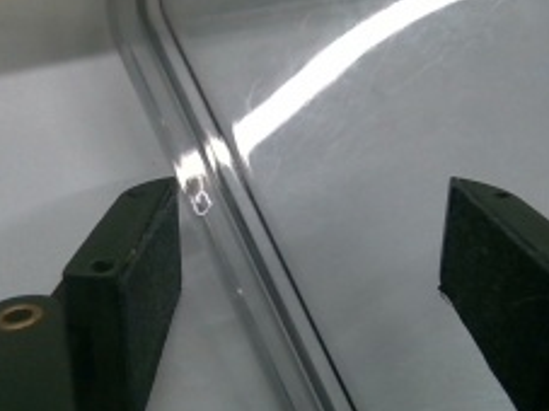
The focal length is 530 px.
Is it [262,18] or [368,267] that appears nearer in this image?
[368,267]

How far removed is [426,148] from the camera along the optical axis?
0.142m

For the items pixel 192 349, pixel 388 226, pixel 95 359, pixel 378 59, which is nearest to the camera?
pixel 95 359

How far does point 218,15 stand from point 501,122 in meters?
0.088

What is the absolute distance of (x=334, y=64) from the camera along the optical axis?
0.481ft

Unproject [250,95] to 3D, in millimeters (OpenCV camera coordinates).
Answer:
(-6, -28, 133)

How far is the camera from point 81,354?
0.065m

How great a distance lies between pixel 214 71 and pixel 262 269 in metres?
0.054

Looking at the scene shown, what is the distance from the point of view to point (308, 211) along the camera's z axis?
12.3 centimetres

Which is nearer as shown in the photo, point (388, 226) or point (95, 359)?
point (95, 359)

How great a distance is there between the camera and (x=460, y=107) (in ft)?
0.502

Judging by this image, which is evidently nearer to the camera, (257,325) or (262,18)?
(257,325)

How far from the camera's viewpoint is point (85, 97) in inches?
4.70

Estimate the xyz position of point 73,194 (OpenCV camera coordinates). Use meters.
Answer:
(-0.042, -0.002, 0.108)

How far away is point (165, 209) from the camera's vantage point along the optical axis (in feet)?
0.274

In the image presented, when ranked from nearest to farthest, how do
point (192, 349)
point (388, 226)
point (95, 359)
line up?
point (95, 359)
point (192, 349)
point (388, 226)

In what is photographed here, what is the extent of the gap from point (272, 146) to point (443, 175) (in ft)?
0.154

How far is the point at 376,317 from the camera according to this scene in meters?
0.116

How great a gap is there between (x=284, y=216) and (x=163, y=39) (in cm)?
5.6

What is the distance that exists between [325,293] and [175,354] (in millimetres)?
34

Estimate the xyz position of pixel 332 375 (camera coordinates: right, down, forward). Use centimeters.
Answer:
(1.2, 3.4, 10.7)

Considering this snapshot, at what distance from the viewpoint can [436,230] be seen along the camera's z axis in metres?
0.131
